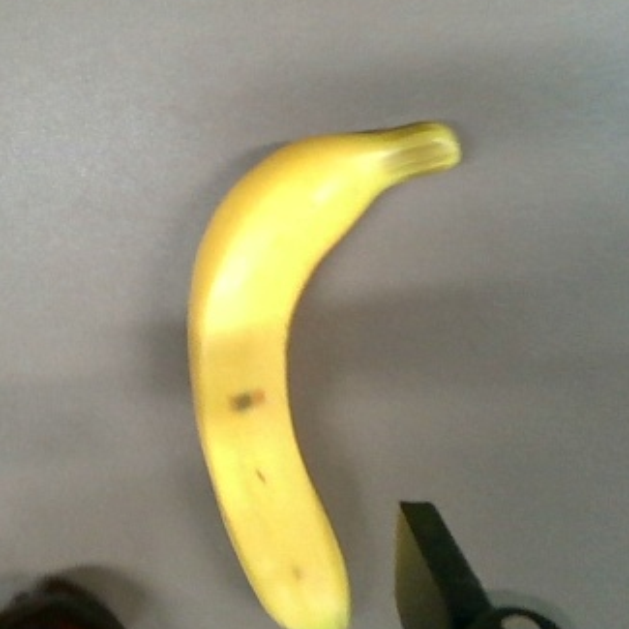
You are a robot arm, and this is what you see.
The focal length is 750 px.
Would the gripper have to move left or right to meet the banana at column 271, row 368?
right
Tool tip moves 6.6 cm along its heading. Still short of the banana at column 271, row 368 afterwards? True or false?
True.
